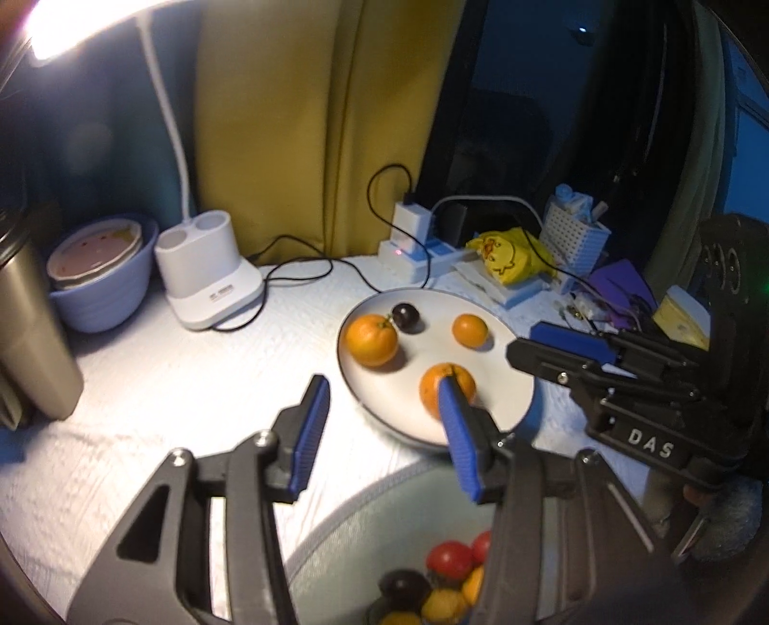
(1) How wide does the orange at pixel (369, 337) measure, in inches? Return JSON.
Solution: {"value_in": 1.6}
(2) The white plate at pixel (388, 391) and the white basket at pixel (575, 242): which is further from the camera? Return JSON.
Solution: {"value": "white basket"}
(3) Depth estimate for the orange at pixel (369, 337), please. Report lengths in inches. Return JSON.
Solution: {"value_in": 9.0}
